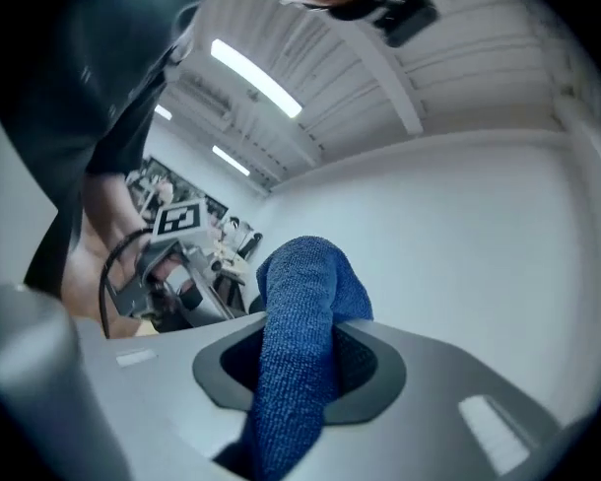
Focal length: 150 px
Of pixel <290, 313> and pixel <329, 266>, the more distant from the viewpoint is pixel <329, 266>.
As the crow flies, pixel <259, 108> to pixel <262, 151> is 123.0 cm.
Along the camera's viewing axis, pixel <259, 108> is 159.8 cm out.
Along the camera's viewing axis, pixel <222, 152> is 294.8 cm out.
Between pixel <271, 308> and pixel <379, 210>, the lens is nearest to pixel <271, 308>.
